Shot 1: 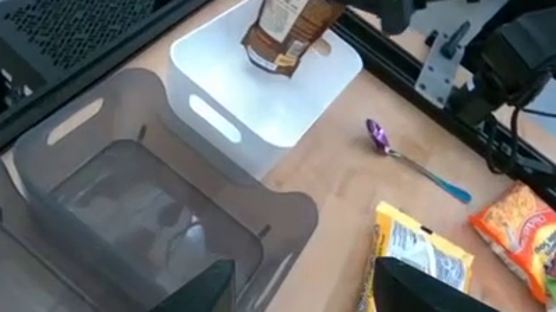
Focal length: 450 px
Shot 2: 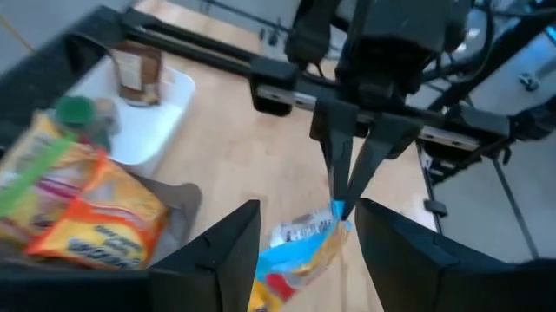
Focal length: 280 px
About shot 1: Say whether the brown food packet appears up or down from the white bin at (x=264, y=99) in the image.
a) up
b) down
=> a) up
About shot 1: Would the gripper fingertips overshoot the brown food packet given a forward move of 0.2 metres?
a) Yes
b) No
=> b) No
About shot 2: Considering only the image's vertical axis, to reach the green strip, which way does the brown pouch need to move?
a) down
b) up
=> a) down
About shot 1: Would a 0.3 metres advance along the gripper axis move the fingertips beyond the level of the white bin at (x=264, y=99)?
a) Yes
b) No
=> b) No
